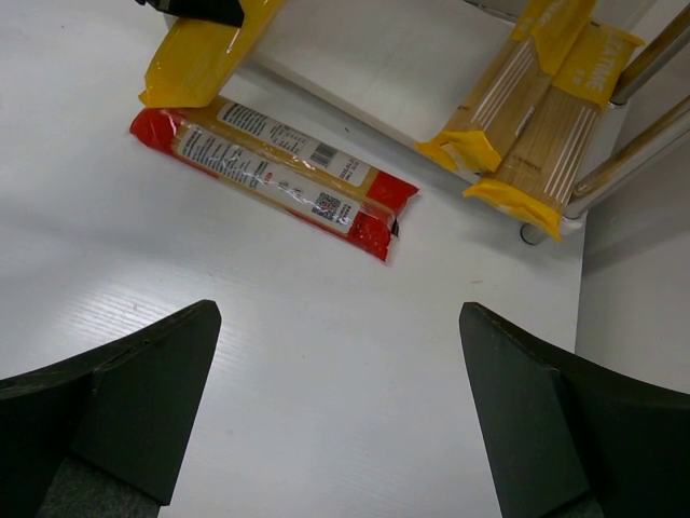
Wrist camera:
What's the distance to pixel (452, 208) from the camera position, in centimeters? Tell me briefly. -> In camera coordinates, pixel (452, 208) has a depth of 46 cm.
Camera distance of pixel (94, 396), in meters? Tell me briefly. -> Relative to the camera, pixel (94, 396) sits at a depth of 0.08 m.
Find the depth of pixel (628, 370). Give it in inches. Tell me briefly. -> From the viewpoint of this photo, pixel (628, 370) is 15 in away.
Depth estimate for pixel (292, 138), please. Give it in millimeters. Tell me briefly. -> Pixel (292, 138) appears at a camera distance of 431 mm.
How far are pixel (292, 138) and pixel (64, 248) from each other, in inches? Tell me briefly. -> Taking depth into account, pixel (292, 138) and pixel (64, 248) are 9 in apart.
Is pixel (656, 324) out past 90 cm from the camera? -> nope
